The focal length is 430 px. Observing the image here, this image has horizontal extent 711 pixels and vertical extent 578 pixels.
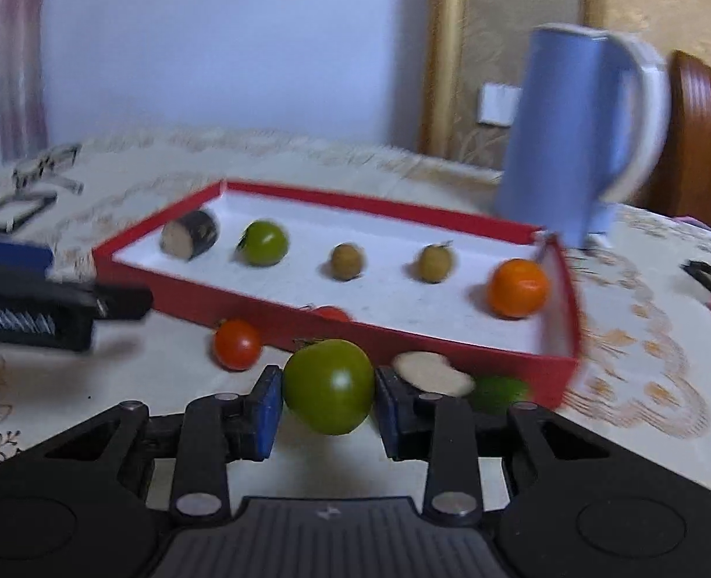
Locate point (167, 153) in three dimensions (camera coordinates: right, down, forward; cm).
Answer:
(-31.1, -22.3, 65.0)

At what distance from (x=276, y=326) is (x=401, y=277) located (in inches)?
5.08

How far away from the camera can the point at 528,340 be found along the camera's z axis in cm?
27.1

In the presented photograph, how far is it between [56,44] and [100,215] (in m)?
1.16

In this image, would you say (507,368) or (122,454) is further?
(507,368)

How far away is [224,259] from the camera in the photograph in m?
0.34

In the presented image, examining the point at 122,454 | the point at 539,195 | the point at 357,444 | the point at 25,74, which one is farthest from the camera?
the point at 25,74

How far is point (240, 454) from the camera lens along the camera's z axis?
0.304 feet

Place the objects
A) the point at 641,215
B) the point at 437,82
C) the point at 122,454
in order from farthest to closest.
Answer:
the point at 437,82 → the point at 641,215 → the point at 122,454

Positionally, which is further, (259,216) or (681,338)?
(259,216)

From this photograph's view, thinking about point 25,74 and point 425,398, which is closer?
point 425,398

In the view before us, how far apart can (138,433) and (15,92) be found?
1.56m

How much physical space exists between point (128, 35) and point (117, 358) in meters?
1.20

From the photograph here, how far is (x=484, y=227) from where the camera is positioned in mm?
371

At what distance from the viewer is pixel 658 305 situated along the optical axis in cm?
32.7

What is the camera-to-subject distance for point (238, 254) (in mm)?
345

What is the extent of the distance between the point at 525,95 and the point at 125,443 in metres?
0.48

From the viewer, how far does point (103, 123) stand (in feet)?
3.67

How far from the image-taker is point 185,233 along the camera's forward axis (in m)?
0.32

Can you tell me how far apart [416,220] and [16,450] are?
13.66 inches

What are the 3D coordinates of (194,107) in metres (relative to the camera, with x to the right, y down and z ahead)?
(-0.442, -0.502, 1.075)

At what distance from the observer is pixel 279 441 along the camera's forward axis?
0.19 m

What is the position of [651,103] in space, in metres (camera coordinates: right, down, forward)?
(0.272, -0.162, 0.300)
